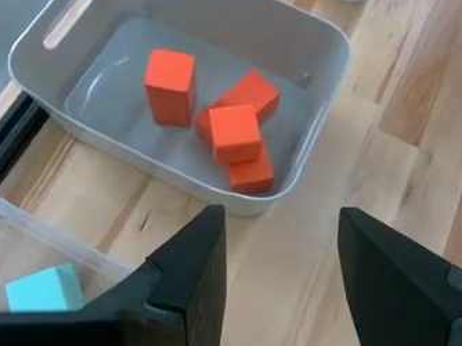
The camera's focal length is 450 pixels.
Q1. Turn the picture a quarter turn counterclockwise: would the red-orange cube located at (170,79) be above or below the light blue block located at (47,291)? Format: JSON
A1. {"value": "above"}

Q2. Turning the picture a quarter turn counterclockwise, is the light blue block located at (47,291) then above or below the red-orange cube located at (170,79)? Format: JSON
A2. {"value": "below"}

